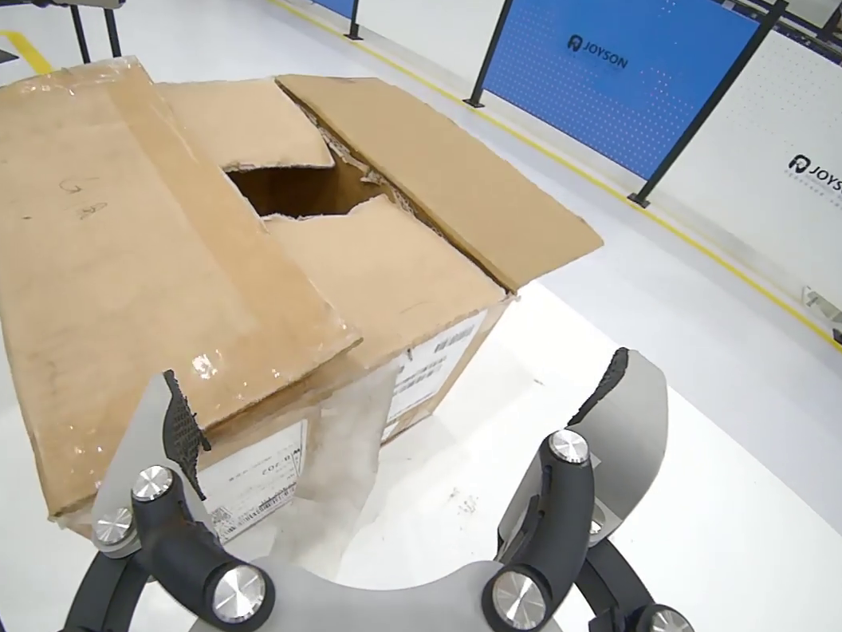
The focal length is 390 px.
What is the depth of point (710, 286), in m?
1.957
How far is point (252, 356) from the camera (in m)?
0.164
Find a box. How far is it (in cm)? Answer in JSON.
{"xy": [314, 314], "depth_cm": 17.8}
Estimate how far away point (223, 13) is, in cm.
294.5
